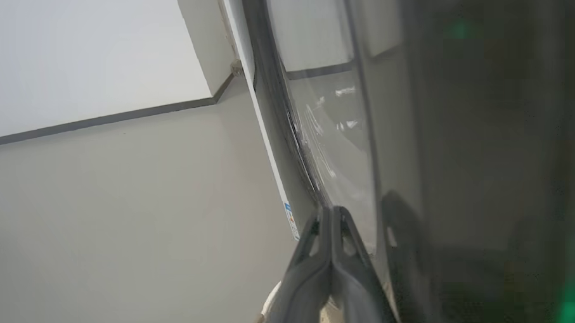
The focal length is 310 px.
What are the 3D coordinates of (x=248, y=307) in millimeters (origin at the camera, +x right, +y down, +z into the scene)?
(-84, 306, 634)

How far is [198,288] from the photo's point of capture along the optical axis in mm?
699

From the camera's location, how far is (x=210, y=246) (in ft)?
2.645

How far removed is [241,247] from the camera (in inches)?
31.49

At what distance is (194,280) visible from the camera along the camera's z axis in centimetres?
71.9

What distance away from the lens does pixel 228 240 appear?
0.819 meters

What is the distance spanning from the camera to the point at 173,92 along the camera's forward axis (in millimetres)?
1693

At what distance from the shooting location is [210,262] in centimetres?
76.2

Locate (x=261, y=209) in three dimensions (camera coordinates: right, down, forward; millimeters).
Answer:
(-77, 142, 910)

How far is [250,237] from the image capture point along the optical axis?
82.2cm

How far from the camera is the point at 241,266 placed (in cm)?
74.2
